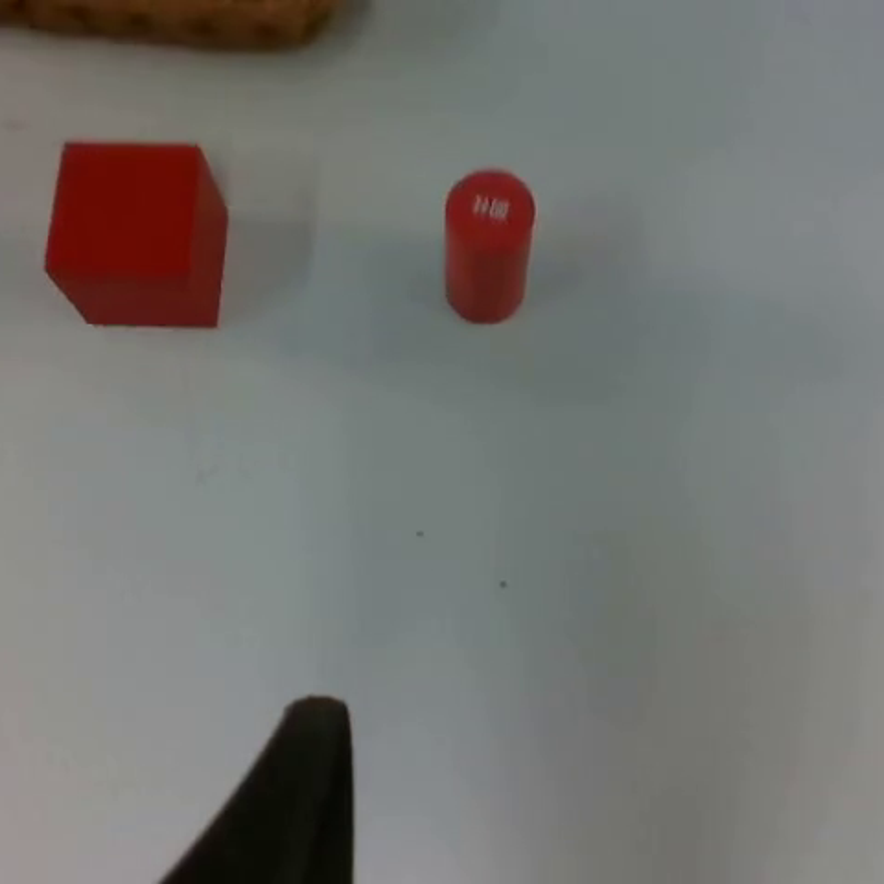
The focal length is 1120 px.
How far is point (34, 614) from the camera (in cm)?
38.8
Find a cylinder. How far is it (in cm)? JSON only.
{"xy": [488, 244], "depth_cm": 35.6}
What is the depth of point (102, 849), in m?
0.363
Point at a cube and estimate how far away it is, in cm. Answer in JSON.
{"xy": [135, 232], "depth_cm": 37.8}
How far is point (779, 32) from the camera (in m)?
0.445
